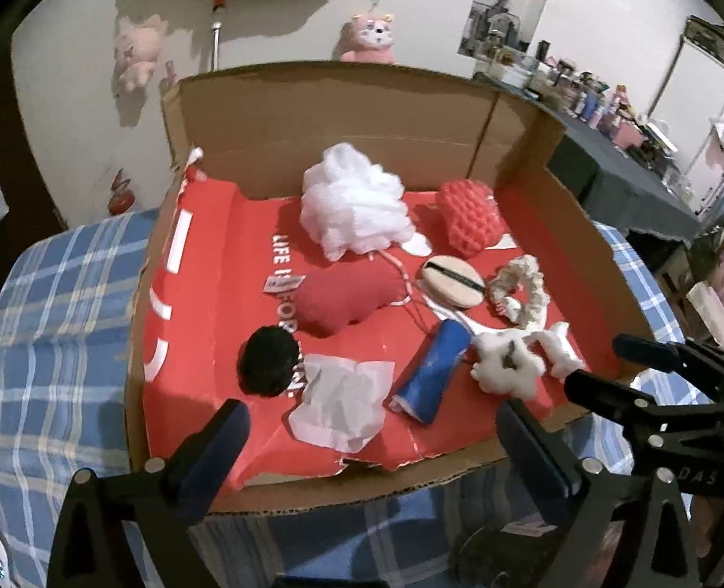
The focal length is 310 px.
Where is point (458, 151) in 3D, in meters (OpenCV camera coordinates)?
(0.098, -0.149, 0.281)

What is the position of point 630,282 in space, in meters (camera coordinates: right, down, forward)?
(0.382, -0.025, 0.309)

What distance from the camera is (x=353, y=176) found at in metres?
0.211

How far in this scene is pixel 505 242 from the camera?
29.8cm

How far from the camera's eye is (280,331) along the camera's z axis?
0.170 meters

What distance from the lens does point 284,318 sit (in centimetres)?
21.0

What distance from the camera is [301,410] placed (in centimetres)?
16.2

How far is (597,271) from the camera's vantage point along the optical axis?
0.221 m

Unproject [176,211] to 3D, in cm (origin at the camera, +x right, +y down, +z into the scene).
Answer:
(-13.7, -6.3, 19.0)

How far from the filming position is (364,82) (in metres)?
0.208

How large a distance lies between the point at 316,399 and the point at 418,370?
6.5 cm

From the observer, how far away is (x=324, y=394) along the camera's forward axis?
16.7cm

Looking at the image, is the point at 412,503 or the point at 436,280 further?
the point at 436,280

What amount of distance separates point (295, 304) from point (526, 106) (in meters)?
0.294

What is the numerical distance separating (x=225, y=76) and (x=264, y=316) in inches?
7.56

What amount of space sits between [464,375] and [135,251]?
309 mm

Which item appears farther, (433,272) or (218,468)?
(433,272)

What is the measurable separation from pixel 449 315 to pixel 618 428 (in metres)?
0.202

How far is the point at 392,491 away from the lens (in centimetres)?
12.1

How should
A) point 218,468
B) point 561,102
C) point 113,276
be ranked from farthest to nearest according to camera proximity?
1. point 561,102
2. point 113,276
3. point 218,468

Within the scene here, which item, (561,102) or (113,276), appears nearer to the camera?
(113,276)

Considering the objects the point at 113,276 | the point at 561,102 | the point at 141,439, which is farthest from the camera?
the point at 561,102

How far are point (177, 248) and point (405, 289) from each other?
17.5 cm
